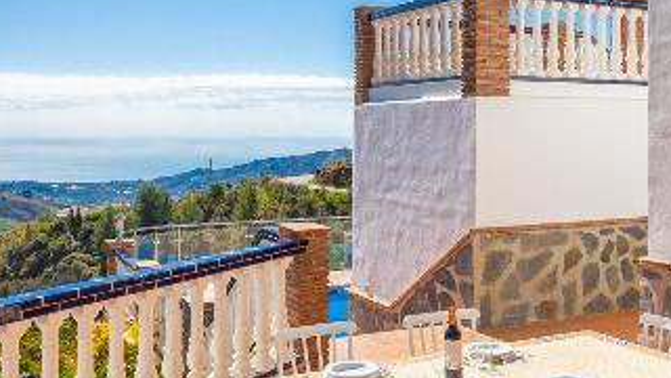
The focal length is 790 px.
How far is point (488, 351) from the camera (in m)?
3.891
